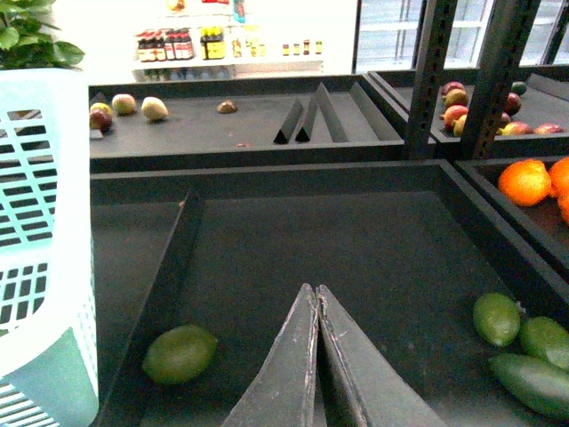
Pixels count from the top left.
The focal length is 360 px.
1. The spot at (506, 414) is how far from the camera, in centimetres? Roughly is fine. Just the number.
42
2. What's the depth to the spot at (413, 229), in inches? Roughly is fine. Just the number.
29
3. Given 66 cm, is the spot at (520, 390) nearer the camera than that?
Yes.
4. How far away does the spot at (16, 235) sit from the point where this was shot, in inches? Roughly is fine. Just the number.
15
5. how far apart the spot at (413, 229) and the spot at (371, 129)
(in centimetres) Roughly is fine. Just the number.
52
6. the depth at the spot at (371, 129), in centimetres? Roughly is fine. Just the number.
115
